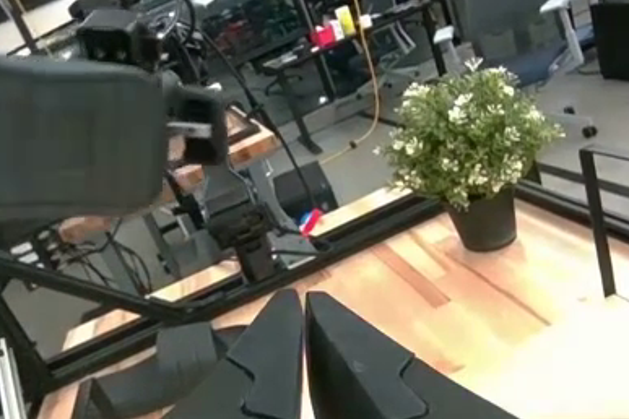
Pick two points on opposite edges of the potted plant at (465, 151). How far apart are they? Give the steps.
True span ≈ 15.8 cm
Edges: (442, 202), (504, 70)
Span in pixels = √((504 − 442)² + (202 − 70)²) = 146 px
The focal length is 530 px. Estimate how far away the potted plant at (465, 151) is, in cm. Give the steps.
Depth = focal length × true span / span in pixels = 530 × 15.8 / 146 = 57.4 cm
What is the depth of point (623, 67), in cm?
345.9
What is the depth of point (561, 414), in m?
0.367
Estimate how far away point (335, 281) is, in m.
0.742
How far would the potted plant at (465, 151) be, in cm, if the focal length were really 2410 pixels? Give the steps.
Depth = focal length × true span / span in pixels = 2410 × 15.8 / 146 = 260.8 cm
